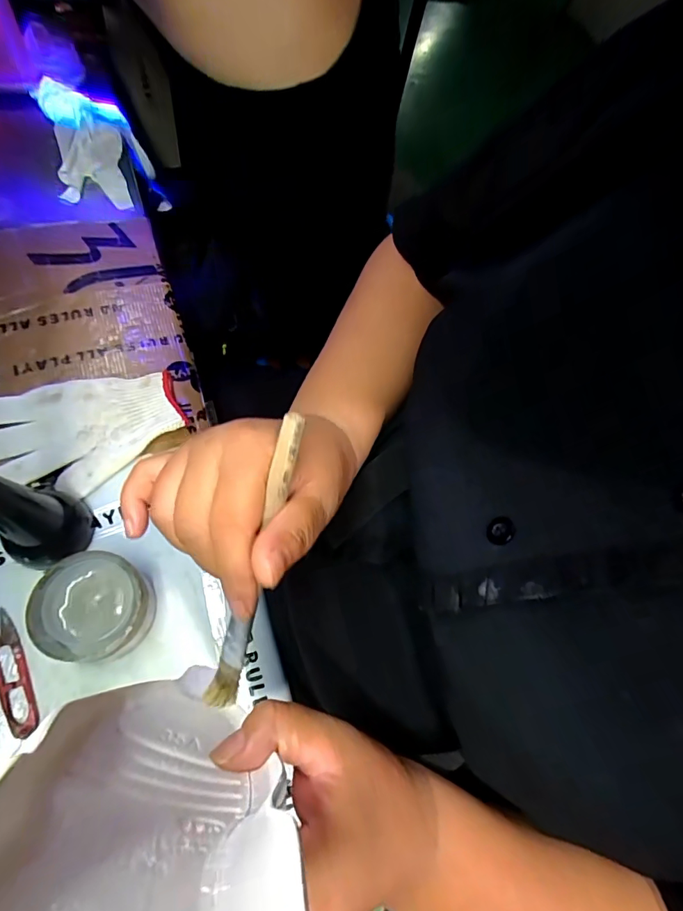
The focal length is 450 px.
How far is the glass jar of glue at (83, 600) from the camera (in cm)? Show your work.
Edges: (26, 607), (156, 607)
Physical span parallel to the image plane ≈ 10.8 cm
Span in pixels = 156 - 26 = 130 px
Depth = focal length × physical span / span in pixels = 450 × 10.8 / 130 = 37.4 cm
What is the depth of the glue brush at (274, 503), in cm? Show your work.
Edges: (300, 416), (217, 707)
Physical span parallel to the image plane ≈ 14.4 cm
Span in pixels = √((300 - 217)² + (707 - 416)²) = 303 px
Depth = focal length × physical span / span in pixels = 450 × 14.4 / 303 = 21.4 cm
